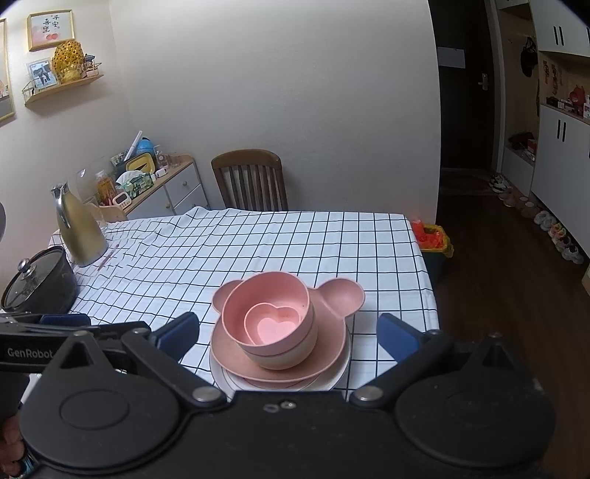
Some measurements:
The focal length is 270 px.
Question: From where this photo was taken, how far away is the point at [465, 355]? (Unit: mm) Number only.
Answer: 74

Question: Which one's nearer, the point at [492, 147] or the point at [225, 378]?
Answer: point at [225, 378]

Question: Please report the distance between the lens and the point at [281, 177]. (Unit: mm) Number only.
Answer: 1229

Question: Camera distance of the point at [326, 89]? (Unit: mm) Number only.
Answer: 1073

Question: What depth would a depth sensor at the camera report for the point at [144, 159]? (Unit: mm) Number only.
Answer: 1231

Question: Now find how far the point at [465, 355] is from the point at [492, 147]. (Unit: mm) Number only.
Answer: 3251

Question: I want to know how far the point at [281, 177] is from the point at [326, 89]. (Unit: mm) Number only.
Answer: 466

